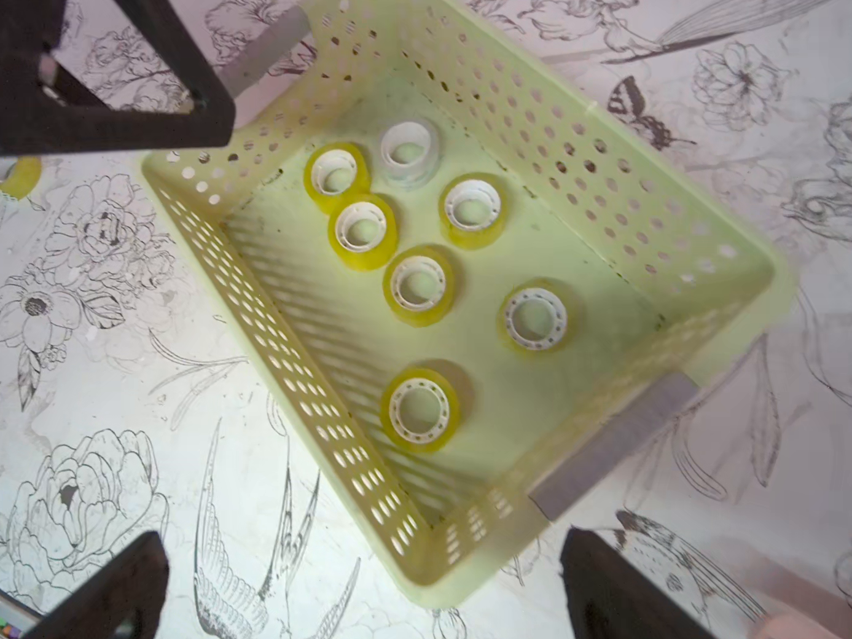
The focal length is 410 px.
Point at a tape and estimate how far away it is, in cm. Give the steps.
Position in the image: (362, 227)
Opposite edges: (347, 200), (380, 266)
Apparent span = √((380 - 347)² + (266 - 200)²) = 74 px
Physical span ≈ 5.1 cm
Distance = focal length × physical span / apparent span = 410 × 5.1 / 74 = 28.3 cm
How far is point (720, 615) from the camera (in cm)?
21.6
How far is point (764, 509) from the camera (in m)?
0.222
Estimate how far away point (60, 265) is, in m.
0.362
